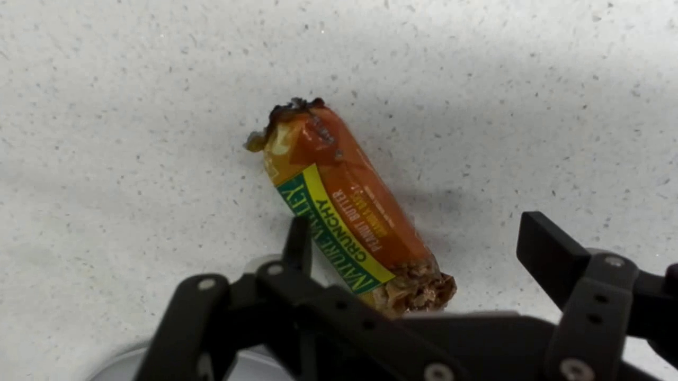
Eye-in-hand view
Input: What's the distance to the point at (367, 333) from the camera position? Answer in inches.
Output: 3.2 in
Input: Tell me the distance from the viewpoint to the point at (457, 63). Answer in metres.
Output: 0.169 m
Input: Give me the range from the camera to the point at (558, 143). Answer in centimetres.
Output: 17.3 cm
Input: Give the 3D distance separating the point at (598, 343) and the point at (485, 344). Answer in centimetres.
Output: 2.1 cm
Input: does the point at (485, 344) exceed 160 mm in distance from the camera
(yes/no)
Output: no
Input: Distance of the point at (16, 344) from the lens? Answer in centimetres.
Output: 28.8 cm
